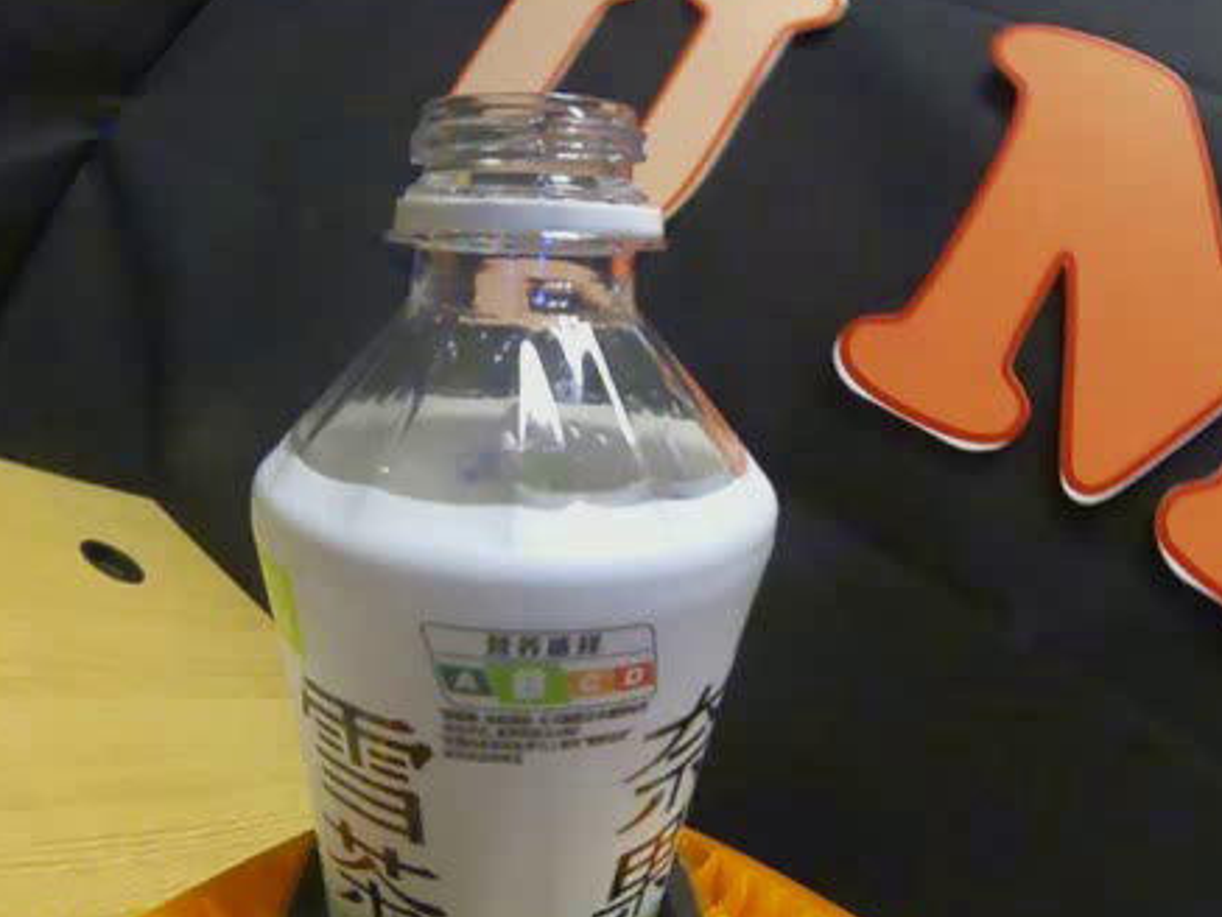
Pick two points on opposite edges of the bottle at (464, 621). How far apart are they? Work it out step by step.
Real span ≈ 4.9 cm
Edge pixels: (263, 566), (721, 691)
Apparent span = √((721 − 263)² + (691 − 566)²) = 475 px
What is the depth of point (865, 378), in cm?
47.2
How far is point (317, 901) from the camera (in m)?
0.12
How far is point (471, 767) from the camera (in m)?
0.08
